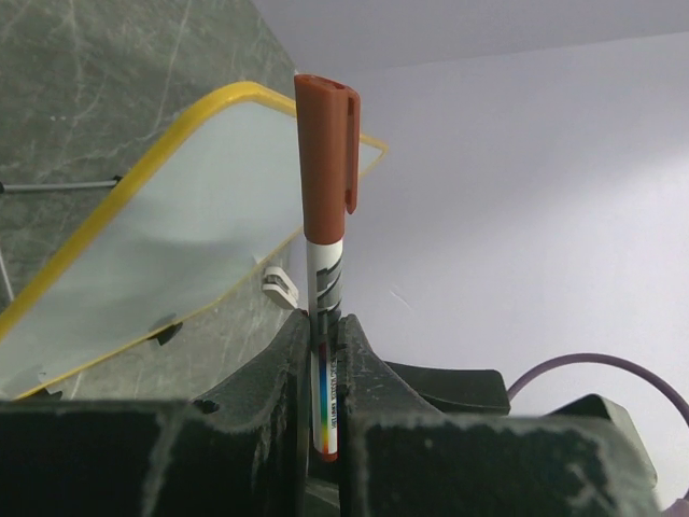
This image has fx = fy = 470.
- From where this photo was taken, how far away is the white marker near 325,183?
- Roughly 11.4 cm
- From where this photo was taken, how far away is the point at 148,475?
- Roughly 3.1 cm
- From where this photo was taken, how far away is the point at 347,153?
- Roughly 11.4 cm
